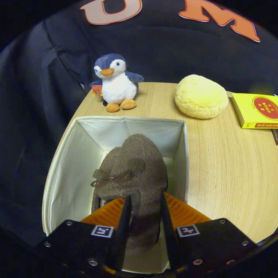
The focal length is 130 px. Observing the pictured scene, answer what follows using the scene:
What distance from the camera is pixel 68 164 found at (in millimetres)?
196

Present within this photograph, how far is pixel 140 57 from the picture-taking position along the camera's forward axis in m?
0.489

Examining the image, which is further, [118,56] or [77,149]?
[118,56]

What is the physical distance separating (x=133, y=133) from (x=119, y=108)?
25.4 centimetres

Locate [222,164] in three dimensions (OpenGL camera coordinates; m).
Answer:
(0.230, -0.079, -0.286)

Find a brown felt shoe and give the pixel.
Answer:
[133, 173]

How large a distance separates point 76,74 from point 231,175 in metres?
0.924

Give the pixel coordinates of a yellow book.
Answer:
(260, 111)

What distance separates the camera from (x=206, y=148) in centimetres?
32.1

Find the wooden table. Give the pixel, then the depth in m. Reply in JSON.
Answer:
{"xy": [235, 173], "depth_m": 0.264}

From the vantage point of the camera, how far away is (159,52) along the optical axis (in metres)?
0.442

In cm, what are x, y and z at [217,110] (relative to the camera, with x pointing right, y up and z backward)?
(22.7, 9.9, -31.0)

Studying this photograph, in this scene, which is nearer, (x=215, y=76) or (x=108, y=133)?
(x=108, y=133)

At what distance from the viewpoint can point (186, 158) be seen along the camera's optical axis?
0.482 feet

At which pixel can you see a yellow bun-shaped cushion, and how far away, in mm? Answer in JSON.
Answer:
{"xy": [200, 96], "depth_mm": 293}

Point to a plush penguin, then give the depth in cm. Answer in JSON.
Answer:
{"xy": [116, 82], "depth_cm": 34.9}

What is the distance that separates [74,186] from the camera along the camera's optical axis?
0.674 feet

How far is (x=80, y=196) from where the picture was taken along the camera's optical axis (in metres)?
0.222

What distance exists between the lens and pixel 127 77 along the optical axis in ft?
1.153

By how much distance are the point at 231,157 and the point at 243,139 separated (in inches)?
3.91

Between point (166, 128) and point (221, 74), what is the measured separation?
531mm

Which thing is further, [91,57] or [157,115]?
[91,57]

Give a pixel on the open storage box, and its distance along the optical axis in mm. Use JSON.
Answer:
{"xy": [66, 169], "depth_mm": 187}
